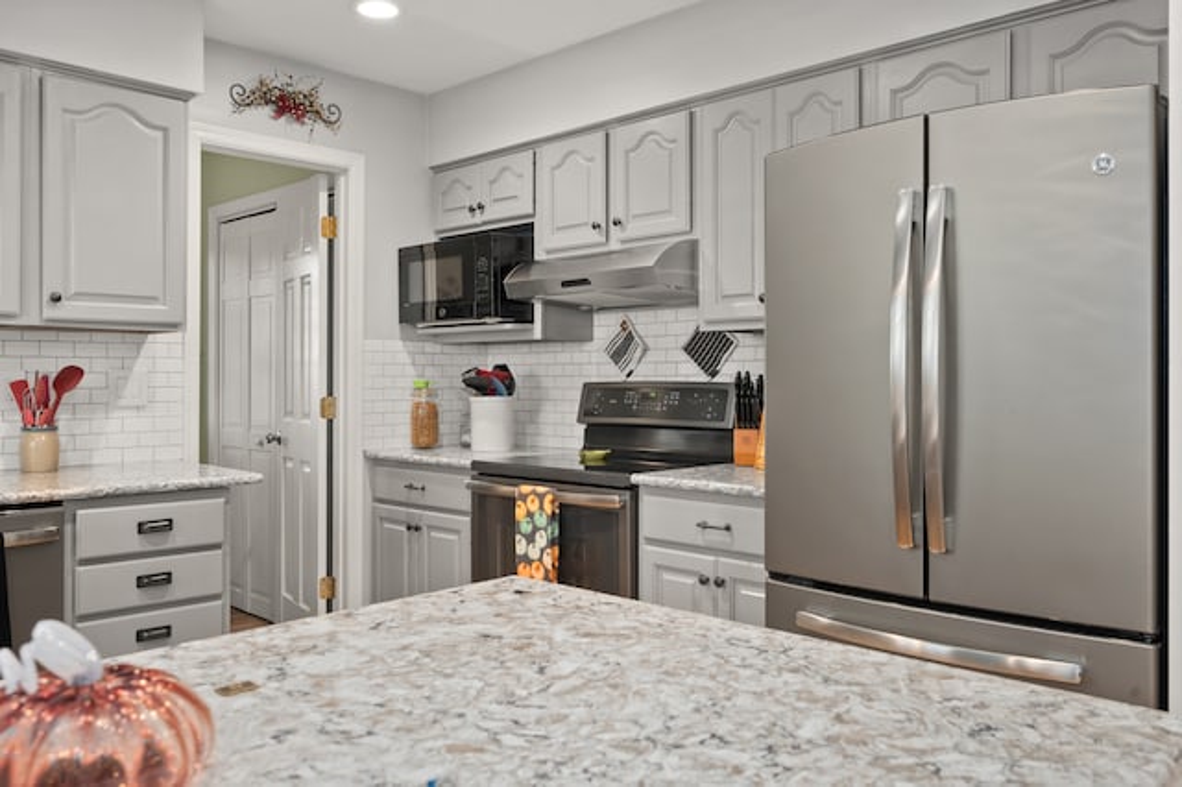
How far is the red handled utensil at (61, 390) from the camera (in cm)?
317.0
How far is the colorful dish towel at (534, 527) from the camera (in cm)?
326.6
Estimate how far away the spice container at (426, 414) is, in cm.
421.9
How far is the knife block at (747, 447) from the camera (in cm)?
331.4
